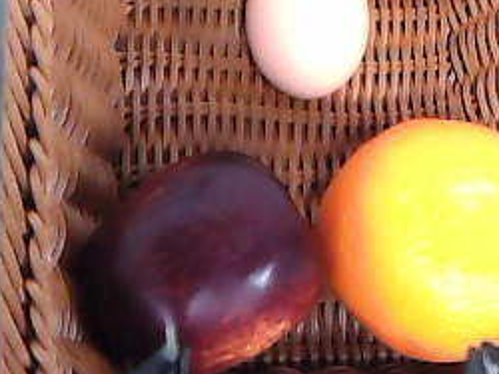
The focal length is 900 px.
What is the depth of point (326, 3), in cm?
30.7
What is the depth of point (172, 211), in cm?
24.8
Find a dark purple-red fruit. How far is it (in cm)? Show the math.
Location: (206, 255)
Endpoints: (94, 339), (291, 207)
Size in pixels = √((291 - 94)² + (339 - 207)²) = 237 px
Physical size ≈ 6.7 cm
Distance from the camera = focal length · physical size / size in pixels = 900 · 6.7 / 237 = 25.4 cm
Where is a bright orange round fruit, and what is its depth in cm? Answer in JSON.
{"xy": [442, 231], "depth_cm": 26.5}
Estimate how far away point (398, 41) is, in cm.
35.7
